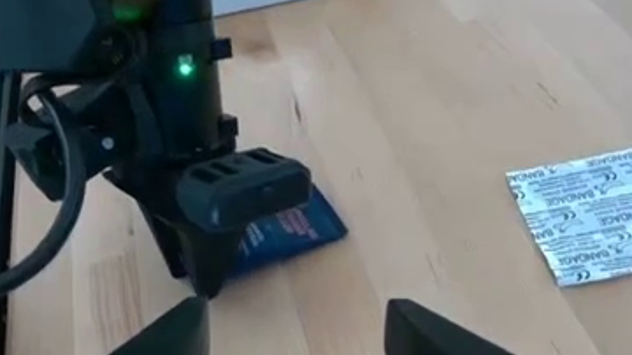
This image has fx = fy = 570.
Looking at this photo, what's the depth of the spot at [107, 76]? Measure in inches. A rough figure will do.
It's about 9 inches away.
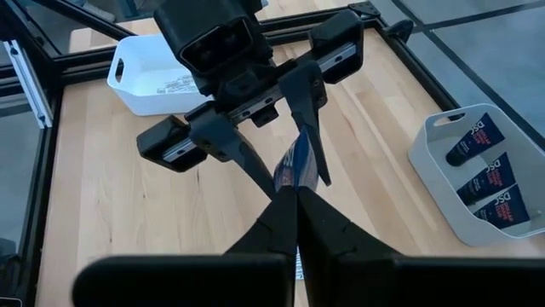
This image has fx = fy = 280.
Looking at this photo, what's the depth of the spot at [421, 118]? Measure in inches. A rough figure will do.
It's about 21 inches away.
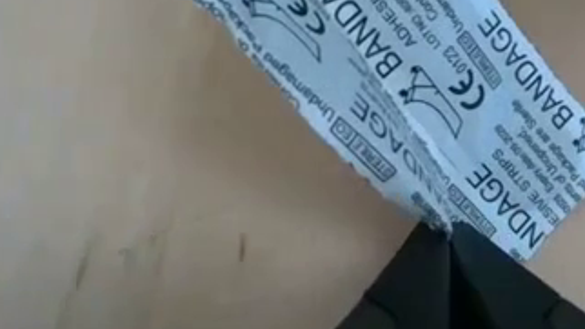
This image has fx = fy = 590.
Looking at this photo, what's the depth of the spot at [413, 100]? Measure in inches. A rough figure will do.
It's about 4 inches away.
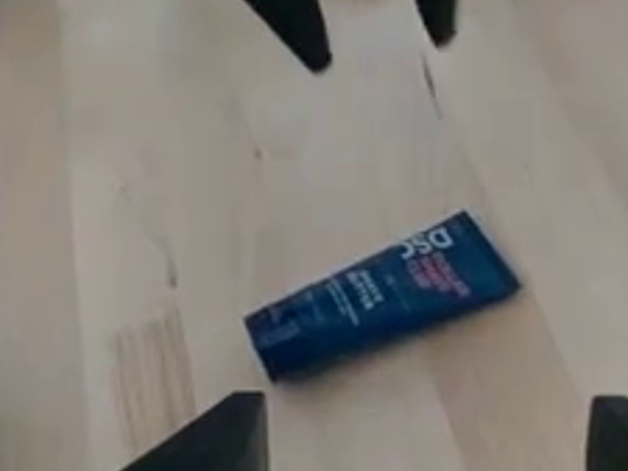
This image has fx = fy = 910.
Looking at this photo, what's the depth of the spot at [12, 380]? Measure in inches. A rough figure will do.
It's about 16 inches away.
